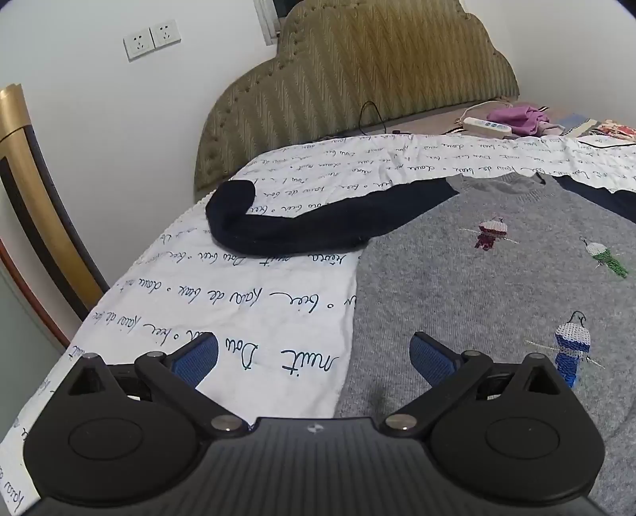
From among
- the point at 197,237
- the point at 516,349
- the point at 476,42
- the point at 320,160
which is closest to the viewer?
the point at 516,349

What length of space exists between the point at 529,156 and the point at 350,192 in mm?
403

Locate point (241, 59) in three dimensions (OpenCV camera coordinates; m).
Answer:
(-0.231, -0.690, 0.805)

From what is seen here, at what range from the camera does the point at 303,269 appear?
32.2cm

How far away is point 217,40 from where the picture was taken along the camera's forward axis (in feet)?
2.430

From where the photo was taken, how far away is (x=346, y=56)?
0.907 metres

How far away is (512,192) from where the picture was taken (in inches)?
13.90

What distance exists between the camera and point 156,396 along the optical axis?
0.240 feet

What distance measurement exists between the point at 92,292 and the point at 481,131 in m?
1.303

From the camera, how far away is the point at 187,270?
36.9 centimetres

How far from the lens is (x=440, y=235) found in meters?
0.304

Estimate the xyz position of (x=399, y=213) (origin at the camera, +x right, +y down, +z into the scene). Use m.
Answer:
(0.110, -0.063, 0.352)

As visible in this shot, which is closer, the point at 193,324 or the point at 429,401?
the point at 429,401

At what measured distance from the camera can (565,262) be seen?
22.2 centimetres

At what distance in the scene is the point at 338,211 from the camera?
36.1 centimetres

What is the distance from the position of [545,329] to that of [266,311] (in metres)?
0.249

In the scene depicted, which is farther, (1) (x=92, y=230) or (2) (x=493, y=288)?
(1) (x=92, y=230)

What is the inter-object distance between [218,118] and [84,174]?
1.546ft

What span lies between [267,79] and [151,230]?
63.3cm

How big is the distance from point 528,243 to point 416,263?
139 millimetres

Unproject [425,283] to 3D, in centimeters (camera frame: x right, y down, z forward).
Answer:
(10.4, 1.7, 25.3)

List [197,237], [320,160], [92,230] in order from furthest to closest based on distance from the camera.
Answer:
[92,230] > [320,160] > [197,237]

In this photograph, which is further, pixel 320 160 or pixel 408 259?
pixel 320 160
